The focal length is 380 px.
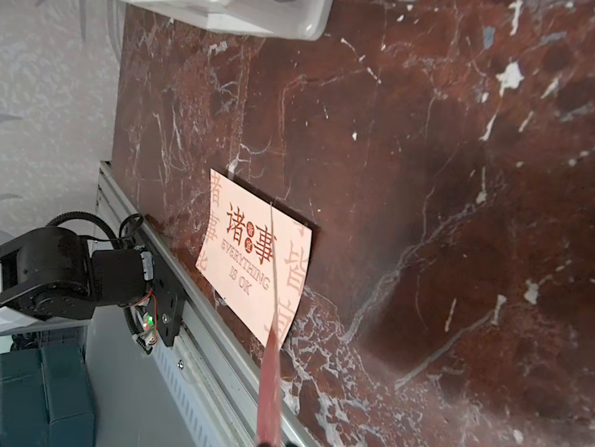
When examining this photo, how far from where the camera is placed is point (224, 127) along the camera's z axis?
346 millimetres

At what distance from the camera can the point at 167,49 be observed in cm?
45.0

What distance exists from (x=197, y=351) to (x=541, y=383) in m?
0.310

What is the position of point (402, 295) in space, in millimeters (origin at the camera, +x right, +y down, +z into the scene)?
(54, 35, 203)

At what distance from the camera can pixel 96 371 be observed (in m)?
0.707

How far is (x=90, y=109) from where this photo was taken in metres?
0.652

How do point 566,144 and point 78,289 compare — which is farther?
point 78,289

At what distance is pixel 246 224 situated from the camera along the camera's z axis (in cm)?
31.1

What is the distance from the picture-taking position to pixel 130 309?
519 millimetres

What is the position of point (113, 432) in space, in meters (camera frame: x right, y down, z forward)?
(-0.312, 0.327, 0.615)

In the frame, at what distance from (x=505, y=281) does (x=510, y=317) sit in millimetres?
14

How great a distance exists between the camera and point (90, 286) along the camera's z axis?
403mm

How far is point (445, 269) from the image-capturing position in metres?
0.186

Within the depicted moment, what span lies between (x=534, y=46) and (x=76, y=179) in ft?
2.364

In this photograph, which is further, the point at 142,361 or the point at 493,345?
the point at 142,361

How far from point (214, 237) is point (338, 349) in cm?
17.0

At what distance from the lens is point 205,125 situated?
0.373m

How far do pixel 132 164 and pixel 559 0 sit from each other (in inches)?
20.57

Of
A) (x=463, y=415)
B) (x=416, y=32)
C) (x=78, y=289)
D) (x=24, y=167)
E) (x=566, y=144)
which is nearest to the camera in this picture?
(x=566, y=144)

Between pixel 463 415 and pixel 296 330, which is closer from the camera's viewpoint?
pixel 463 415

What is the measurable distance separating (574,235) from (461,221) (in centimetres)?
4.3

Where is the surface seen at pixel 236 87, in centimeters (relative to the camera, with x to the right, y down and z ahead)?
(-5.4, -10.8, 33.0)

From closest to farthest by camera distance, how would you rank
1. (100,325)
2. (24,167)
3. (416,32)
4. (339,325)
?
(416,32) → (339,325) → (24,167) → (100,325)
